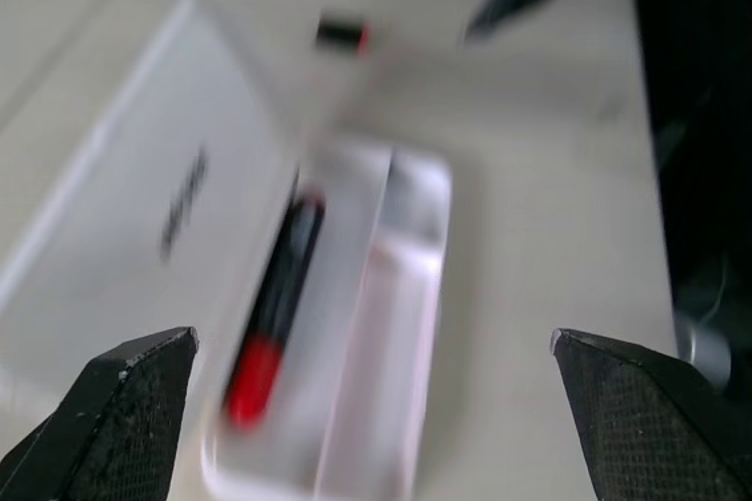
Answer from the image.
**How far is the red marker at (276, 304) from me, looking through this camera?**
23.9 centimeters

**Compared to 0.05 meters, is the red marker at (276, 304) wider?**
no

